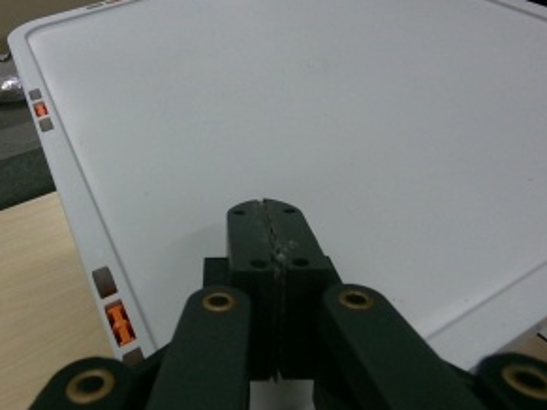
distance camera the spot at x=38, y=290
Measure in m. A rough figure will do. Around 0.29 meters
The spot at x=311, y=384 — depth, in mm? Around 82 millimeters
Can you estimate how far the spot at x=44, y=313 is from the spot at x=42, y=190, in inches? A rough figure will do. Around 45 inches
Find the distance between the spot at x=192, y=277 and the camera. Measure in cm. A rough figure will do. Around 10 centimeters
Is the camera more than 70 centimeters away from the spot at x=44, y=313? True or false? False
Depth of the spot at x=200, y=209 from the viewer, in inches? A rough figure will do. Around 4 inches
